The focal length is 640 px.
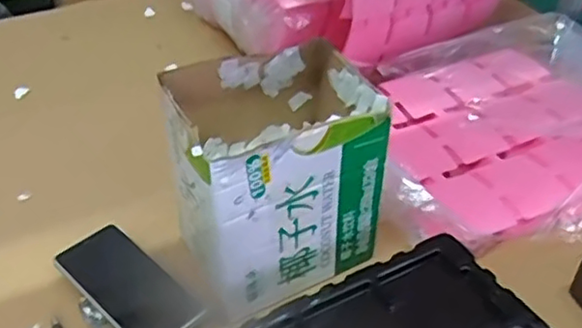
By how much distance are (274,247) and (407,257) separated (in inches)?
5.15

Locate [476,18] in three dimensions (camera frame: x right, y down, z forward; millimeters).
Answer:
(297, -233, 1043)

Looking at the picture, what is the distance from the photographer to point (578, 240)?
2.303 ft

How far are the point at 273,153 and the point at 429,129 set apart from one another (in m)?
0.362

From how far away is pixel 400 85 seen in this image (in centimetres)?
91.0

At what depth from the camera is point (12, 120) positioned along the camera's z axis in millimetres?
934

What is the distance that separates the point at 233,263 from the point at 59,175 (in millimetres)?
389

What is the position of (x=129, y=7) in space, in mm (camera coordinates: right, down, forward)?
(-306, -296, 1212)

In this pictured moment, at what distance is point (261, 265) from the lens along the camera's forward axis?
609 millimetres

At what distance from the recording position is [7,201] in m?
0.817

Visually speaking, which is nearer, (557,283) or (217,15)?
(557,283)

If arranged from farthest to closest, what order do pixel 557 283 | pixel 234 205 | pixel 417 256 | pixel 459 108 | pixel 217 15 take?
pixel 217 15 → pixel 459 108 → pixel 557 283 → pixel 417 256 → pixel 234 205

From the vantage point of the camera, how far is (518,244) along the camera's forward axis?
0.703 m

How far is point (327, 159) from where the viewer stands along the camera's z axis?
578 millimetres

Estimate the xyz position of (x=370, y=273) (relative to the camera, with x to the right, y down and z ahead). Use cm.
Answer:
(7.5, 10.4, 61.0)

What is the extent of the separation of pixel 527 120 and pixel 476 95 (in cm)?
9.4

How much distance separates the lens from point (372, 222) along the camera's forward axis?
672 millimetres

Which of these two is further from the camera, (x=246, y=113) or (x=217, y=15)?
(x=217, y=15)

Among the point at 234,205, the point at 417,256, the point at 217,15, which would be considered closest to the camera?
the point at 234,205

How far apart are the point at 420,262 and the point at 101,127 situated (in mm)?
526

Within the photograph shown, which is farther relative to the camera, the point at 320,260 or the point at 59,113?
the point at 59,113

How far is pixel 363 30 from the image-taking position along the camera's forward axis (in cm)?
92.4

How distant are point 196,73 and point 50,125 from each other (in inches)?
16.04
